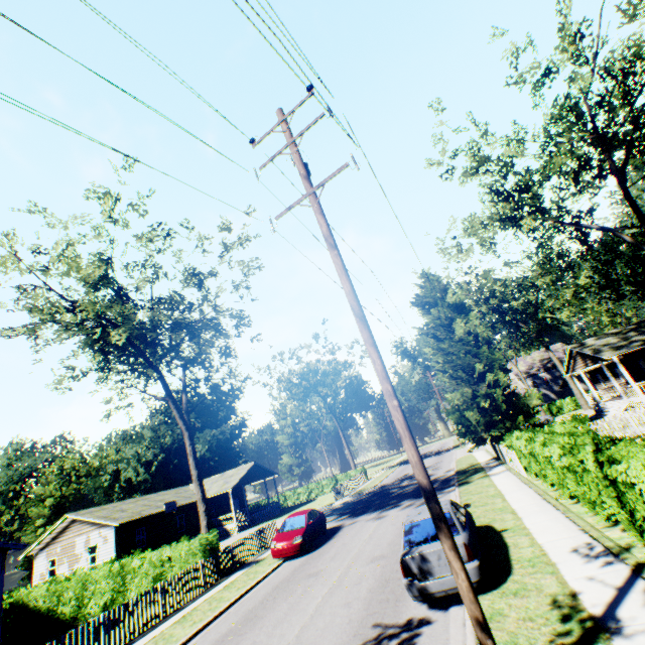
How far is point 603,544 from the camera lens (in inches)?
291

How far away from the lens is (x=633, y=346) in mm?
25141

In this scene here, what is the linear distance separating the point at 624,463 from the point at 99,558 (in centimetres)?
3775

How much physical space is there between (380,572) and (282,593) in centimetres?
389

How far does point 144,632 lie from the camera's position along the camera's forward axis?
1209 cm

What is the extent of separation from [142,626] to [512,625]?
543 inches

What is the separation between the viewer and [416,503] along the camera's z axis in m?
19.2

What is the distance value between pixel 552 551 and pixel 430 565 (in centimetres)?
318

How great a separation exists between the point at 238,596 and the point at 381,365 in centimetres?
1297

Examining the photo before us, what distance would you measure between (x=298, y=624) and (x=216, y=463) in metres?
52.9

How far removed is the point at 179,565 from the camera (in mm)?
16484

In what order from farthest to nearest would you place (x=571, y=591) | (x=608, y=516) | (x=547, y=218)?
1. (x=547, y=218)
2. (x=608, y=516)
3. (x=571, y=591)

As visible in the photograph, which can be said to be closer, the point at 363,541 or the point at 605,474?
the point at 605,474

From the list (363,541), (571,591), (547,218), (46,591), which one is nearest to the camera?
(571,591)

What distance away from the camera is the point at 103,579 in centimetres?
1788

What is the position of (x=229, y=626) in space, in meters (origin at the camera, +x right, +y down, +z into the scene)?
(-2.97, 9.66, 10.26)

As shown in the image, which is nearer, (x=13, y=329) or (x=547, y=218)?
(x=13, y=329)

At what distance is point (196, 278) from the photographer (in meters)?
21.9

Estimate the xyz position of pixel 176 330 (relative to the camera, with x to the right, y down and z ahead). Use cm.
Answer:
(-1010, 52, 2238)

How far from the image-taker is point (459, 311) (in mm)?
27656

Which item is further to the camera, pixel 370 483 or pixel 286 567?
pixel 370 483

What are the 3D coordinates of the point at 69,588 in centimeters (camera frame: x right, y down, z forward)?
(-1455, 1525, 1852)

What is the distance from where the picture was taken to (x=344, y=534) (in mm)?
17453
